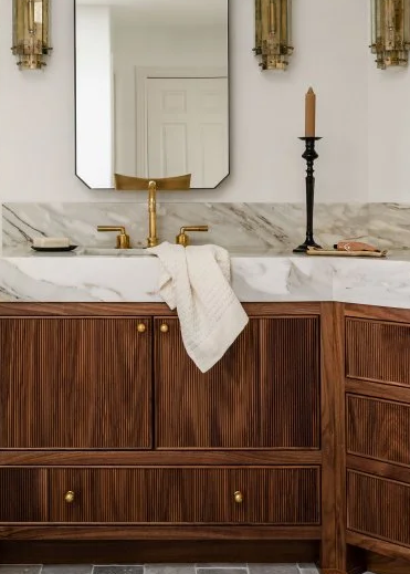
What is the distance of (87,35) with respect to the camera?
2943 mm

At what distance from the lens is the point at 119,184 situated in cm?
300

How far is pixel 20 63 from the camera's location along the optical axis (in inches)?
116

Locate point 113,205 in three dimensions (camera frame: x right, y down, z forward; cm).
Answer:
(-32, -29, 304)

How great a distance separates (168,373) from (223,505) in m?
0.42

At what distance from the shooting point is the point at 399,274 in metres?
2.48

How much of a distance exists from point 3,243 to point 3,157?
31 cm

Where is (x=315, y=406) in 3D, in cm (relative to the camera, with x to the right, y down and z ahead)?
(32, 35, 265)

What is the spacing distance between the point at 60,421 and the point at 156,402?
29cm

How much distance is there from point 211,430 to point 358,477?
45cm

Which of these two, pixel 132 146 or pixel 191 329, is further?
pixel 132 146

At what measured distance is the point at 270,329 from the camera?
2.62 m

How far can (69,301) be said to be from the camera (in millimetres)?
2575

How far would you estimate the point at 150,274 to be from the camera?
257 centimetres

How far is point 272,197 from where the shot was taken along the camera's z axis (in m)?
3.09

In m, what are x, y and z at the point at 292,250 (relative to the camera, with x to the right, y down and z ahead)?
(0.30, -0.13, 2.98)

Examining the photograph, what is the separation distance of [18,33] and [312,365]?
1.49m

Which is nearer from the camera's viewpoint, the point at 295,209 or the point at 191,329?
the point at 191,329

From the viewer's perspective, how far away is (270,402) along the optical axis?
2649mm

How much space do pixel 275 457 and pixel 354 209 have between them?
951mm

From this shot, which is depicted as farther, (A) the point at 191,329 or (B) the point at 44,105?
(B) the point at 44,105
